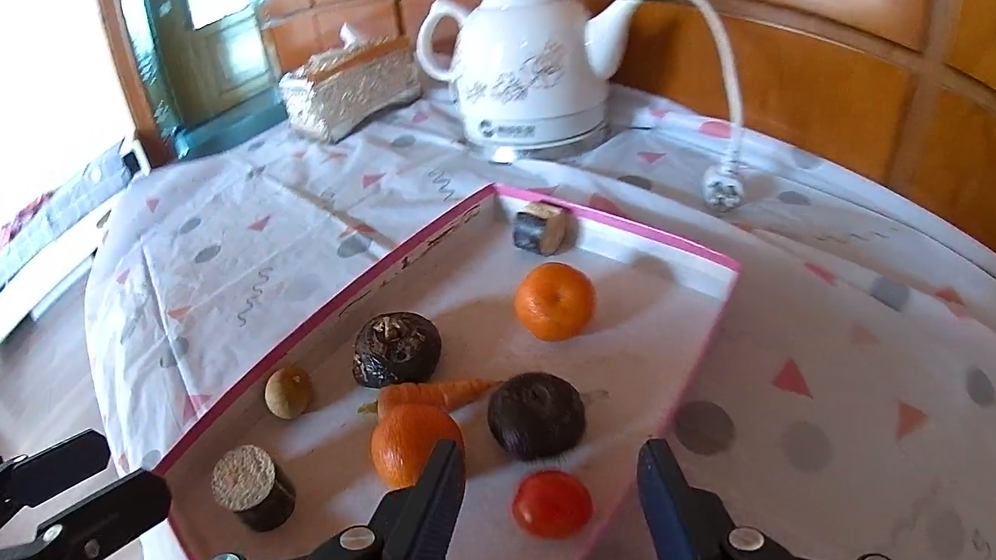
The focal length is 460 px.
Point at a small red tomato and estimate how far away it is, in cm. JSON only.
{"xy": [551, 503], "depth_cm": 16.4}
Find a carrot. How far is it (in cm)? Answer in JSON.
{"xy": [440, 394], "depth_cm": 21.3}
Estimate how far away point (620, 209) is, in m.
0.318
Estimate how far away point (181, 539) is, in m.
0.141
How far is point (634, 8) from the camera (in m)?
0.332
